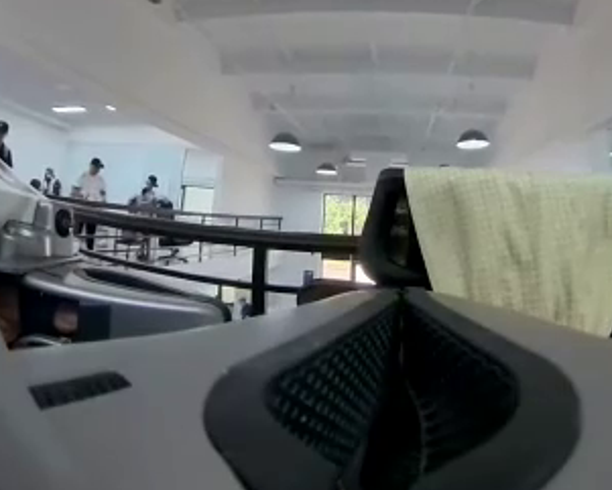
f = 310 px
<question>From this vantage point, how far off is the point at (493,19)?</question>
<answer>About 2563 millimetres.</answer>
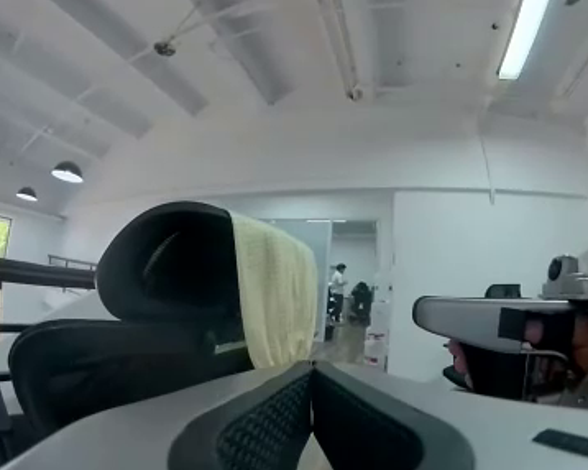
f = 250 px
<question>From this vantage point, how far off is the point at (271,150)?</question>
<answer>About 3243 millimetres.</answer>
